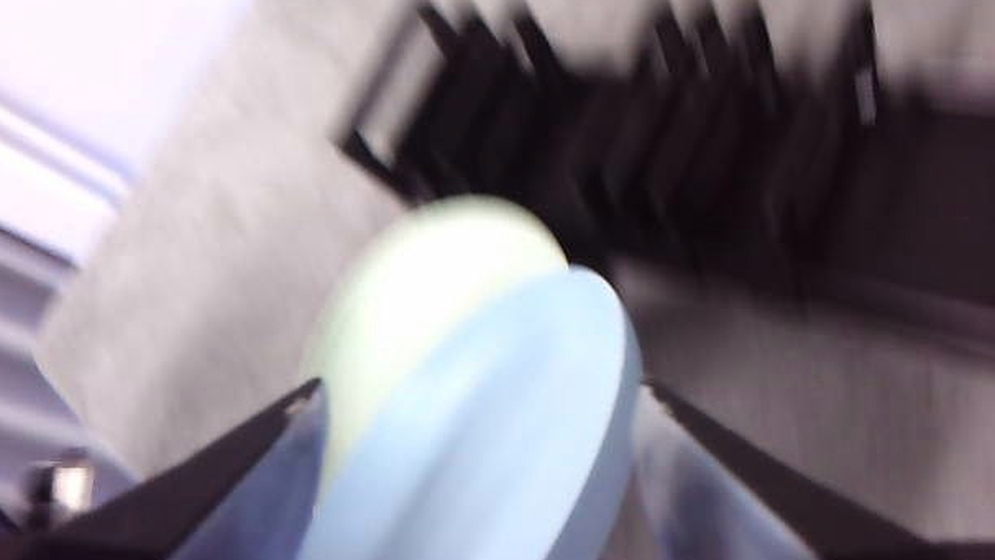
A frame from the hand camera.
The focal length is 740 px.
Query: to reach the rack located at (683, 142) do the jaws go right?
Result: yes
Query: sideways move needed to align with the blue plate located at (486, 486)?
Result: Should be 0.002 metres to the right.
Query: What is the fingertip distance to the pale green plate located at (422, 275)?
Result: I estimate 0.325 metres.
Query: At what distance from the camera does the blue plate located at (486, 486) appear?
Result: It's roughly 0.315 metres from the lens.
